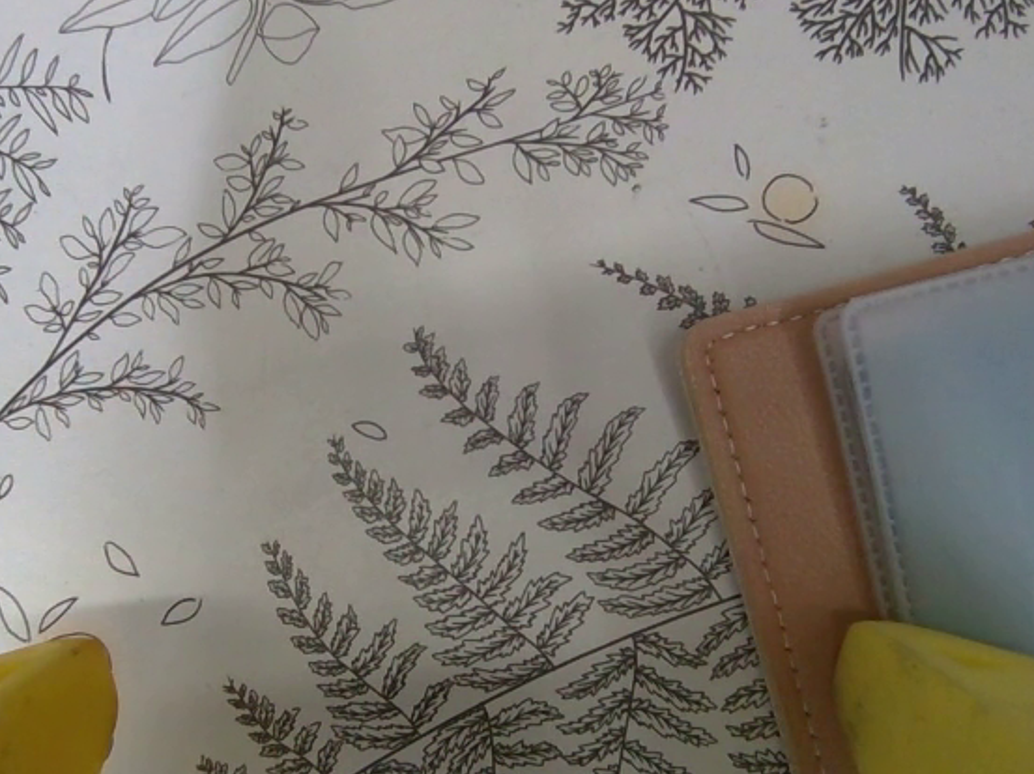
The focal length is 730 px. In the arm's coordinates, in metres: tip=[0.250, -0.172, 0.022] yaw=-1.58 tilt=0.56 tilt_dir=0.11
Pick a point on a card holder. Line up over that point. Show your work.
Card holder: pixel (935, 363)
Where the gripper would land: (477, 650)
Gap right in the picture ≈ 0.058 m
Gap up in the picture ≈ 0.038 m
Picture right, in the arm's axes = (cos(yaw), sin(yaw)) = (cos(-1.58), sin(-1.58)) = (-0.009, -1.000)
Picture up, in the arm's axes = (-sin(yaw), cos(yaw)) = (1.000, -0.009)
Move = gap right × picture right + gap up × picture up = 0.058 × (-0.009, -1.000) + 0.038 × (1.000, -0.009) = (0.037, -0.058) m
Goal = tip + move = (0.250, -0.172) + (0.037, -0.058) = (0.287, -0.230) m
Distance to move = √(0.037² + (-0.058)²) = 0.069 m
Lined up before the move (within 0.02 m)? 0.069 ≥ 0.02, so no
